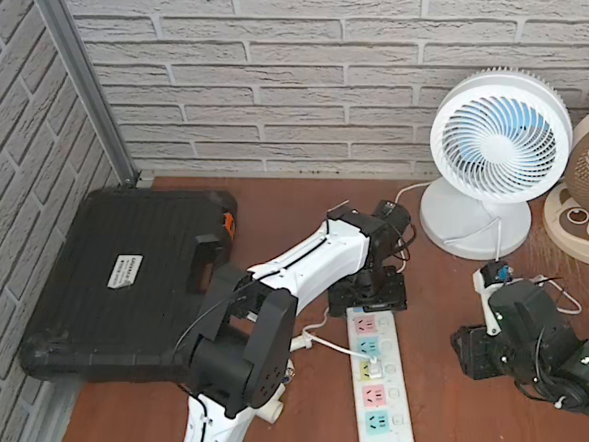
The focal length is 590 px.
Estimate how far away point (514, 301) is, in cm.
64.9
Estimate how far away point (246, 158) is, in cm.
121.3
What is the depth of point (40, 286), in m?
0.972
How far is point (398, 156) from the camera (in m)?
1.230
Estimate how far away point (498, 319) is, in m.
0.655
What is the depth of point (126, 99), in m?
1.126
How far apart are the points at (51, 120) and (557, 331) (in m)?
0.875
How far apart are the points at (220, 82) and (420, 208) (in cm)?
44.3
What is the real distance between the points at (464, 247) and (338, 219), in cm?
39.0
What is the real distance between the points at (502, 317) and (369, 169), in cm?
67.3
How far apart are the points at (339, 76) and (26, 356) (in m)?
0.689
